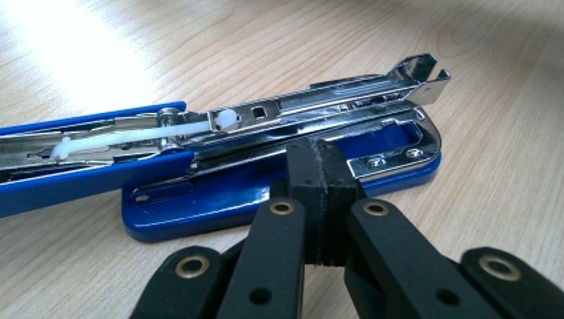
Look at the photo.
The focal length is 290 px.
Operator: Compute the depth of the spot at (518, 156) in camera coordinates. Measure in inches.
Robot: 5.5 inches
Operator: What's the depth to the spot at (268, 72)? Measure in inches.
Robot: 6.5 inches
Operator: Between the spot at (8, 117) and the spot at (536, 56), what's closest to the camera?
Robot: the spot at (8, 117)
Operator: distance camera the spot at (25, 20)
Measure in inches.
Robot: 7.3 inches
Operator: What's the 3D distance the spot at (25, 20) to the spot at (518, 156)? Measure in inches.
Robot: 11.7 inches
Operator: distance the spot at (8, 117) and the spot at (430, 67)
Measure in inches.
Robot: 7.6 inches
